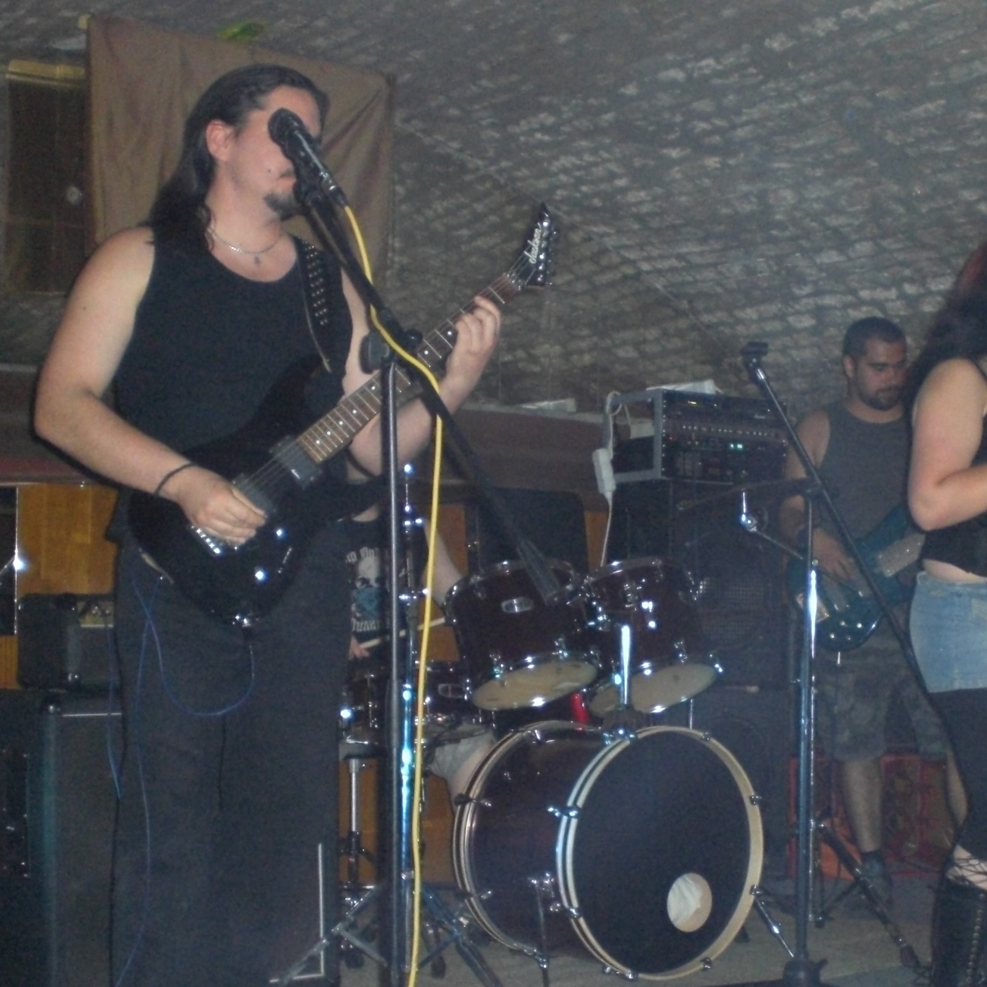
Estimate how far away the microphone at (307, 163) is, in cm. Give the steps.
Edge pixels: (283, 107), (333, 205)
Real span across the line of sight ≈ 16.9 cm
Span in pixels = sqrt((333 - 283)^2 + (205 - 107)^2) = 110 px
Focal length ≈ 1760 px
Depth = focal length * real span / span in pixels = 1760 * 16.9 / 110 = 270.4 cm
